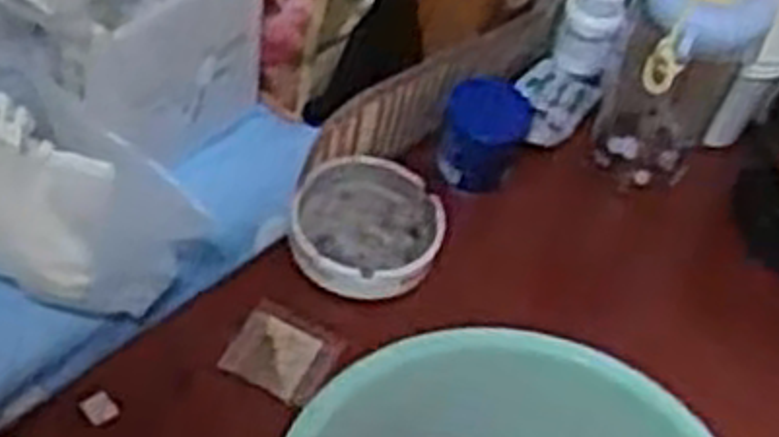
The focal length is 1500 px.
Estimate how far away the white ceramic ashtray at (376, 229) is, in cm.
96.8
